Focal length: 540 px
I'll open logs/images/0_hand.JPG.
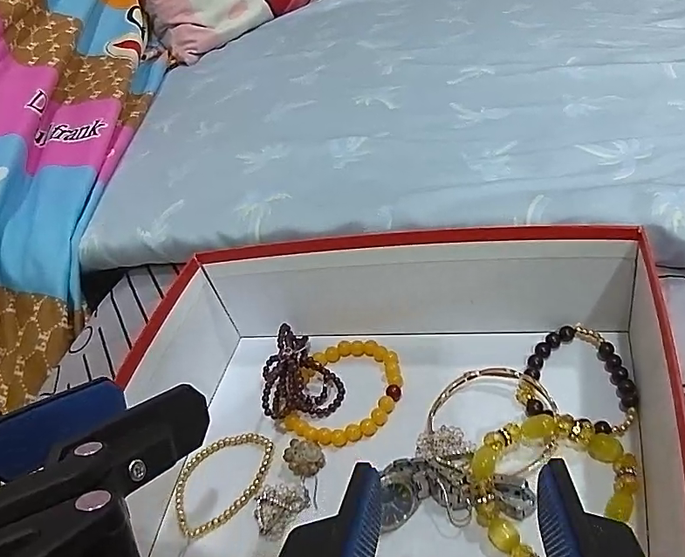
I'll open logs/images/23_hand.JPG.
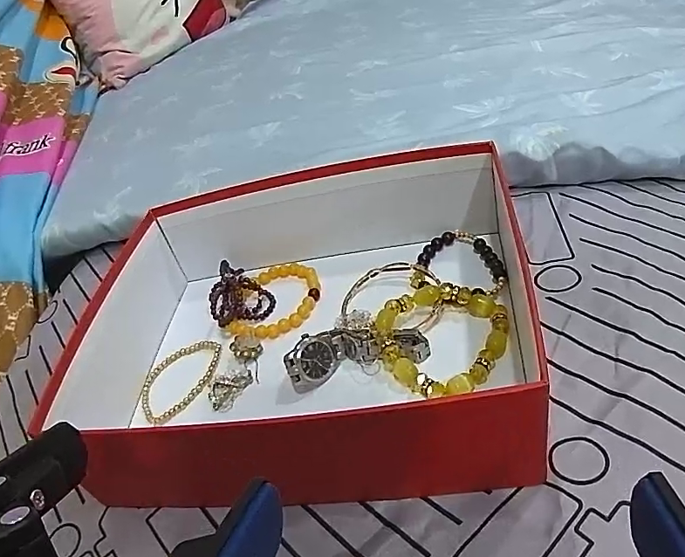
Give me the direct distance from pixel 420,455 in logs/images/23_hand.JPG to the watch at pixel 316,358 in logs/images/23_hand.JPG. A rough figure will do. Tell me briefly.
About 10 cm apart.
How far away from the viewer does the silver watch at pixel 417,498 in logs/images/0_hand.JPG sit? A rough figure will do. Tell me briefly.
Estimated at 21 cm.
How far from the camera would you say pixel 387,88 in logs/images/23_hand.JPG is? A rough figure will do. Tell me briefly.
Depth: 49 cm.
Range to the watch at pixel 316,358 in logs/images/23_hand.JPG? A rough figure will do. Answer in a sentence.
That's 28 cm.
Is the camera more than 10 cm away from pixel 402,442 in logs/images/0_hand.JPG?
Yep
